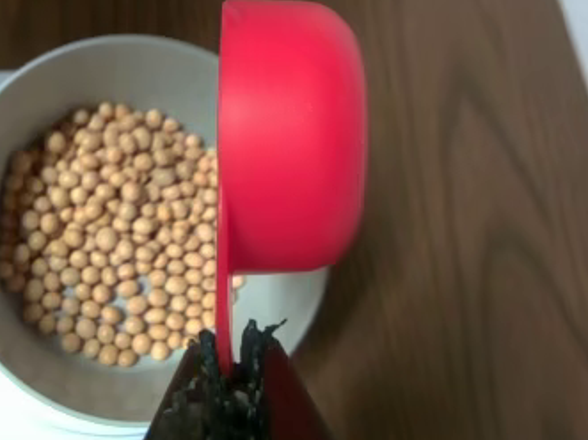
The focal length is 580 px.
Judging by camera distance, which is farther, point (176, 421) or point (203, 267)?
point (203, 267)

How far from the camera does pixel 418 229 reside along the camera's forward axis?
317 mm

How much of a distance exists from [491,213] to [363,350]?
0.373ft

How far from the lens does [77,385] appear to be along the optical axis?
17.1cm

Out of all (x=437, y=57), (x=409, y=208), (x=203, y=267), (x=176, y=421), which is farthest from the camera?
(x=437, y=57)

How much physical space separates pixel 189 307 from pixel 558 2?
1.104 ft

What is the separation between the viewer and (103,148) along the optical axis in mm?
200

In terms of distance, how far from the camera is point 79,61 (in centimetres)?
17.5

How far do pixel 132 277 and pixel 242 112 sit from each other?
0.394 ft

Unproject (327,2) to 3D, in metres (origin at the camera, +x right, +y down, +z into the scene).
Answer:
(0.018, -0.122, 0.321)

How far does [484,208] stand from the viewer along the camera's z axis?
33.9 cm

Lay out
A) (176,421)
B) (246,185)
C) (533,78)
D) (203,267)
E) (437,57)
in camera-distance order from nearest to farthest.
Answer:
(176,421)
(246,185)
(203,267)
(437,57)
(533,78)

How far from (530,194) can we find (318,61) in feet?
0.927

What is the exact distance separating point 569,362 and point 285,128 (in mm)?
300

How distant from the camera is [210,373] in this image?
87mm

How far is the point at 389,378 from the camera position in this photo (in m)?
0.293

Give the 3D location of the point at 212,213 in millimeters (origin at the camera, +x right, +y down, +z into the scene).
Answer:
(-31, -2, 217)

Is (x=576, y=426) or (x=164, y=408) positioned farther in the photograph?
(x=576, y=426)

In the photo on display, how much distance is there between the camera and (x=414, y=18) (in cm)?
34.6

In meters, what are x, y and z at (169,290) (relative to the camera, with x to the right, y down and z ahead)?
(-0.045, 0.025, 0.207)

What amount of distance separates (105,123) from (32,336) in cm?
7.8

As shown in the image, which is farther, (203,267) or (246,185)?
(203,267)

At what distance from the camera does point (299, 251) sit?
0.111m
